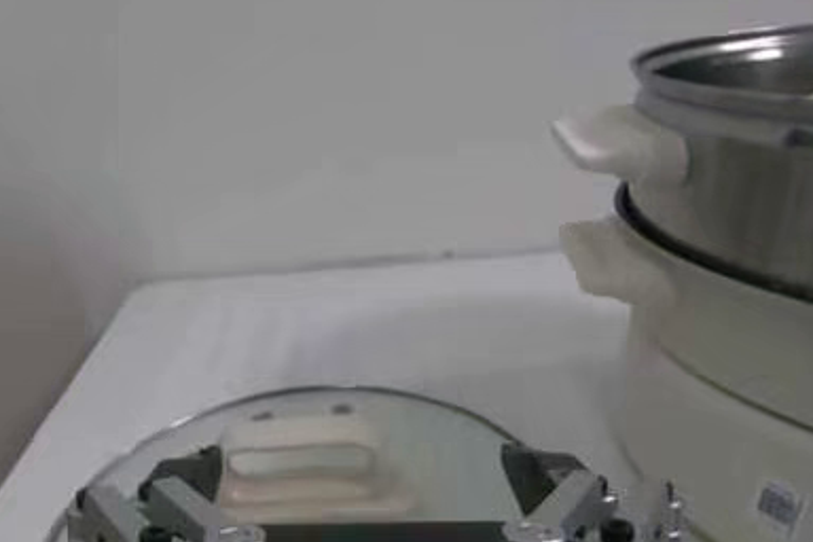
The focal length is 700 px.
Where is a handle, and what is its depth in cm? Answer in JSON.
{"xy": [615, 142], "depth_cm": 30.5}
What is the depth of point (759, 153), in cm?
25.5
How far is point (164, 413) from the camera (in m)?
0.49
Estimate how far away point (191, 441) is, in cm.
45.1
